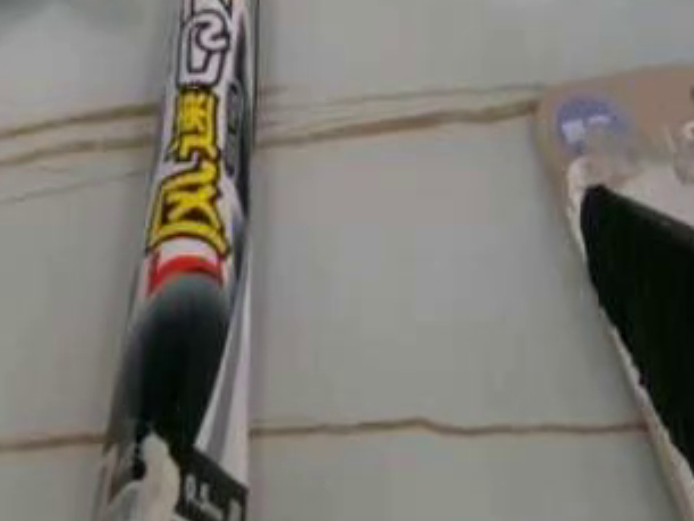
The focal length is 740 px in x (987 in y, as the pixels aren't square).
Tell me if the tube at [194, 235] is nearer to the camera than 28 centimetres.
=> Yep.
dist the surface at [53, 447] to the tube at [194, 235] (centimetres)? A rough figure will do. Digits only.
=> 5
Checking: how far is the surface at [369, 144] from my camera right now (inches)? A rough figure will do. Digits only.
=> 10
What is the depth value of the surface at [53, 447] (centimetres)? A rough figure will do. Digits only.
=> 18
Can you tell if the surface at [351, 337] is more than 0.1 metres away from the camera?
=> Yep.
